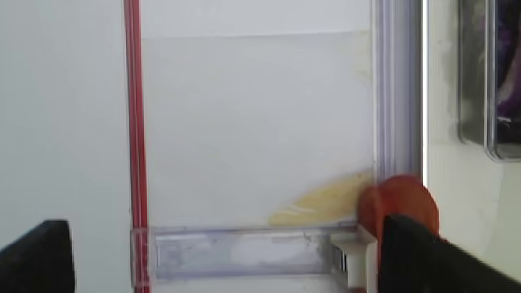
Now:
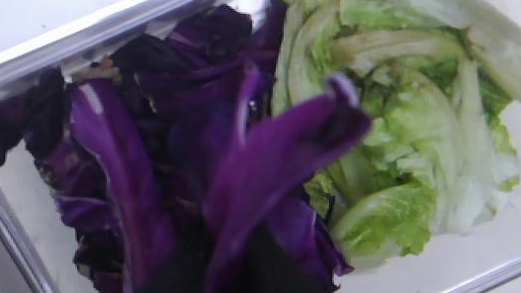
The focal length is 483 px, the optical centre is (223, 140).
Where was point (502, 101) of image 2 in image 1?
out of view
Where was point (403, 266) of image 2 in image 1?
out of view
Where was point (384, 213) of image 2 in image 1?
out of view
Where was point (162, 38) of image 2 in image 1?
out of view
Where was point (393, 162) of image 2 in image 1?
out of view
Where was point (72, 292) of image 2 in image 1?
[434, 89]
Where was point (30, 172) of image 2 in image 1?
[448, 4]
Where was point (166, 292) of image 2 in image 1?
on the gripper
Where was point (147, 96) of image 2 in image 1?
out of view
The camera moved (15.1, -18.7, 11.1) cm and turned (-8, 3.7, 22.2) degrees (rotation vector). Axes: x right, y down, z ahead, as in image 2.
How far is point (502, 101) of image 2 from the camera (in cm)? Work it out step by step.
In image 1: out of view, so can't triangulate
Depth ≈ 18.2 cm
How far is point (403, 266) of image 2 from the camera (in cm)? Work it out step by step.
In image 1: out of view, so can't triangulate
Depth ≈ 22.1 cm
